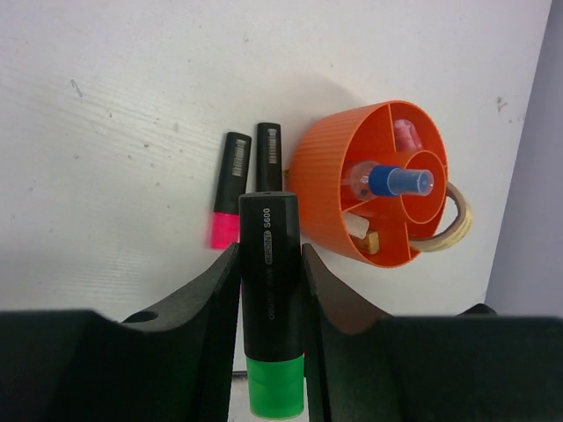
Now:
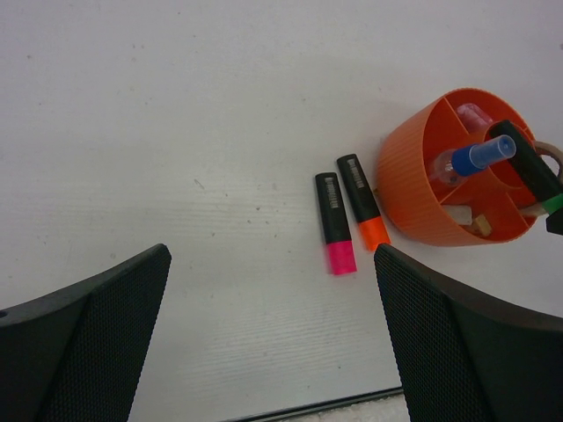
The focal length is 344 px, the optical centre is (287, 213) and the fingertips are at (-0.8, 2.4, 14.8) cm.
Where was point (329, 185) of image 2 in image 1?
[239, 148]
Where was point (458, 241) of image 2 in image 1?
[342, 250]
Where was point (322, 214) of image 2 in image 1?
[221, 177]
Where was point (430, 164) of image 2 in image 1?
[348, 168]
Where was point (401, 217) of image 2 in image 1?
[300, 210]
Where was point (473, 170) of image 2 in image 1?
[386, 192]
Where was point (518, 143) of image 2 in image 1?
[435, 183]
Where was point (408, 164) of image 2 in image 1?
[327, 160]
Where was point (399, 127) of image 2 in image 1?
[334, 116]
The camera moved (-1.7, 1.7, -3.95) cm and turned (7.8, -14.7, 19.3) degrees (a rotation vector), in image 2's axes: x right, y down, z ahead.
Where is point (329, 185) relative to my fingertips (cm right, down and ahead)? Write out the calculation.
Same point in image 1: (239, 148)
Lens distortion: small
Corrected for the turn = (239, 148) rotated by (-7.8, 14.7, -19.3) degrees = (316, 200)
Shift in y = 200 - 185 = 15 px
Pixels from centre = 200 - 213 = -13 px
Depth = (focal length * move down - pixels from centre * move ahead) / shift = (344 * 1.7 - (-13) * (-3.95)) / 15 = (584.8 - 51.35) / 15 = 533.45 / 15 = 35.6 cm
Right of the camera = (x - centre x) * depth / focal length = (329 - 287) * 35.6 / 344 = 4.3 cm
Down from the camera = (y - centre y) * depth / focal length = (185 - 213) * 35.6 / 344 = -2.9 cm
From the fingertips = (right, down, depth) - fingertips = (4.3, -2.9, 35.6) - (-0.8, 2.4, 14.8) = (5.1, -5.3, 20.8) cm
Between the fingers? no
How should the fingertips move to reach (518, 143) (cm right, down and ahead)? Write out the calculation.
Same point in image 1: (435, 183)
Lens distortion: small, but the point shifts too little to triangulate reliably
Estimated depth: about 28.1 cm
Right of the camera: about 19.2 cm
Down from the camera: about -5.8 cm
From the fingertips = (right, down, depth) - fingertips = (19.2, -5.8, 28.1) - (-0.8, 2.4, 14.8) = (20.0, -8.2, 13.3) cm
Between the fingers? no
